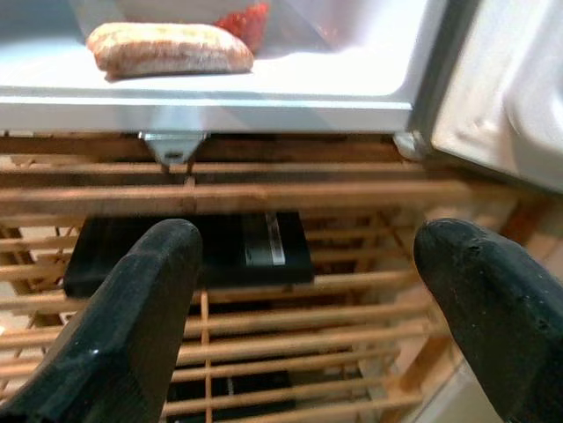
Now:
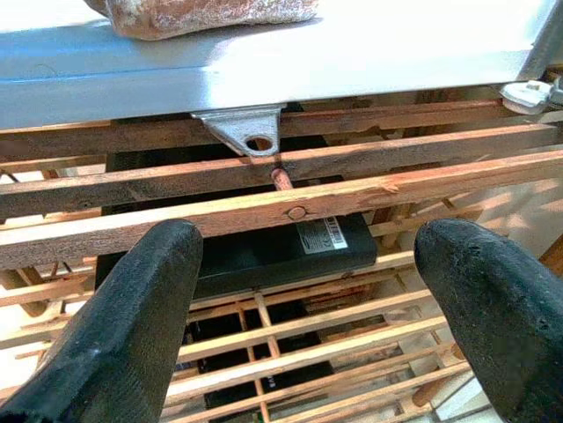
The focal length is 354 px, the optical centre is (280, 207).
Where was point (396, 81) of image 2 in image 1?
[297, 123]
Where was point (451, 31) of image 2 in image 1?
[341, 90]
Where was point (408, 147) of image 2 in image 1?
[295, 171]
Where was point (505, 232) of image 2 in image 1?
hidden
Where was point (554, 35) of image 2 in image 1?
[424, 99]
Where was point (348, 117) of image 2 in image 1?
[264, 148]
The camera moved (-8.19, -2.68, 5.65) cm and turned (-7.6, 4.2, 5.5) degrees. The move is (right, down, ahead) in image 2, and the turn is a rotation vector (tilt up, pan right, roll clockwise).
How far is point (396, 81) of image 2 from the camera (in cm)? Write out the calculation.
Match in image 1: (297, 123)
Lens distortion: small
With the camera's turn undone = (297, 123) rotated by (7.6, -4.2, -5.5) degrees = (260, 71)
Parallax in x = 260 - 396 = -136 px
Pixels from centre = 260 - 280 = -20 px
Depth = (focal length * move right - pixels from centre * move ahead) / parallax = (354 * (-8.19) - (-20) * 5.65) / (-136) = (-2899.26 - (-113)) / (-136) = -2786.26 / (-136) = 20.5 cm
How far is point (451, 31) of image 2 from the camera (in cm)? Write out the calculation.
Match in image 1: (341, 90)
Lens distortion: small
With the camera's turn undone = (341, 90) rotated by (7.6, -4.2, -5.5) degrees = (303, 32)
Parallax in x = 303 - 451 = -148 px
Pixels from centre = 303 - 280 = 23 px
Depth = (focal length * move right - pixels from centre * move ahead) / parallax = (354 * (-8.19) - 23 * 5.65) / (-148) = (-2899.26 - 129.95) / (-148) = -3029.21 / (-148) = 20.5 cm
